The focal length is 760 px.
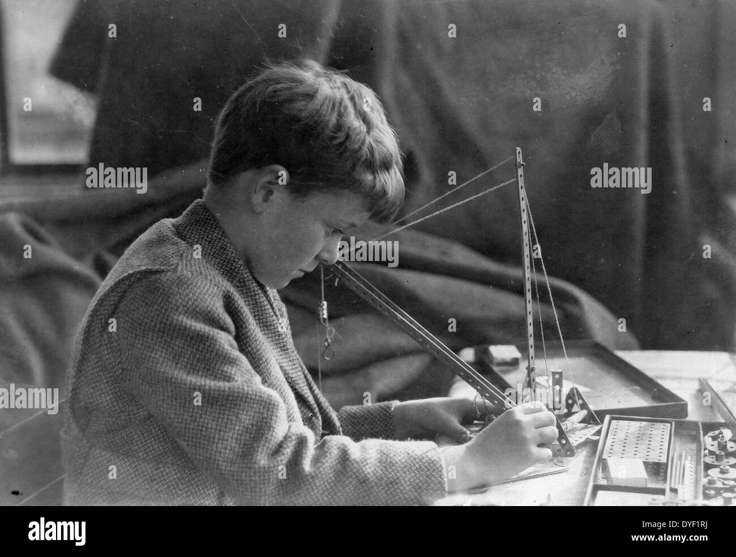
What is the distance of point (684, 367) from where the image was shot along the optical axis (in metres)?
1.10

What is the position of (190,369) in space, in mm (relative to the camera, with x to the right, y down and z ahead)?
(-181, 93, 778)

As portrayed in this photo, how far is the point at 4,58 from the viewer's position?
3.34 ft

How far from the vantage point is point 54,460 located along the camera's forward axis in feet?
3.41

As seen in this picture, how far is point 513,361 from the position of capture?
1167 mm

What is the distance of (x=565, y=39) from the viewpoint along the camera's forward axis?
3.31ft

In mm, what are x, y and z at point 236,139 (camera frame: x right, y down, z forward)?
(-158, -168, 921)

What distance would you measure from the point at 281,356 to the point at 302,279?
0.28 m

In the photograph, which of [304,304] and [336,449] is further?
[304,304]

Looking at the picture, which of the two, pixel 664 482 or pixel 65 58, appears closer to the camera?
pixel 664 482

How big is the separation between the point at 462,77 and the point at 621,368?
19.0 inches

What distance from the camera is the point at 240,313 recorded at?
2.76 ft

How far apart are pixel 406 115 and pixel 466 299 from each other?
0.29 meters

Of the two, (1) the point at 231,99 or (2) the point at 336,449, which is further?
(1) the point at 231,99

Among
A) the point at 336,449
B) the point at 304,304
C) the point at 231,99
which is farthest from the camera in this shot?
the point at 304,304

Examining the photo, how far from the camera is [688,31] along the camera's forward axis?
3.33 ft

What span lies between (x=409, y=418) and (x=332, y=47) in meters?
0.51

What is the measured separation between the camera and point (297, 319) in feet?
3.89

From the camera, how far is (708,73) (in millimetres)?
1021

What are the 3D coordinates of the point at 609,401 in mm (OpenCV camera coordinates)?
(328, 166, 1033)

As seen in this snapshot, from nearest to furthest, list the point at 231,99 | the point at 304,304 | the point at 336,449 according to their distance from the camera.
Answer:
the point at 336,449, the point at 231,99, the point at 304,304

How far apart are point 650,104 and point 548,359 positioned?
0.40 metres

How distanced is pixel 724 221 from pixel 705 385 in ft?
0.75
